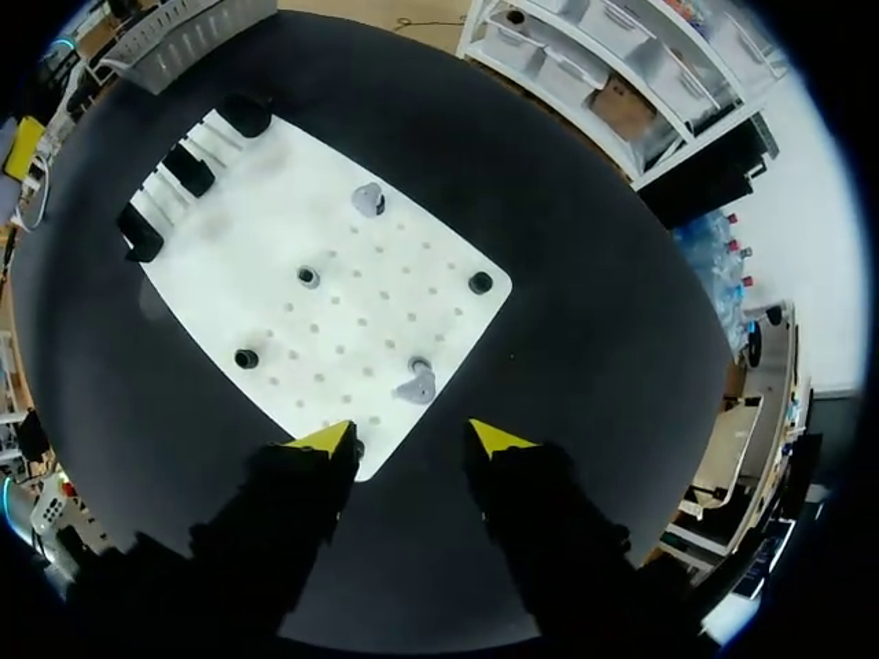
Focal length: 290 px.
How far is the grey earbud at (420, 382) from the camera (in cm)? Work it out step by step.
True size ≈ 2.0 cm
Edge pixels: (409, 402), (430, 366)
Size in the image = sqrt((430 - 409)^2 + (402 - 366)^2) = 42 px
Distance from the camera = focal length * true size / size in the image = 290 * 2.0 / 42 = 13.8 cm
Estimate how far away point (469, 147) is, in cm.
19.2
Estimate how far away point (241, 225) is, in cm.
15.6
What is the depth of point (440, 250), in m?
0.174
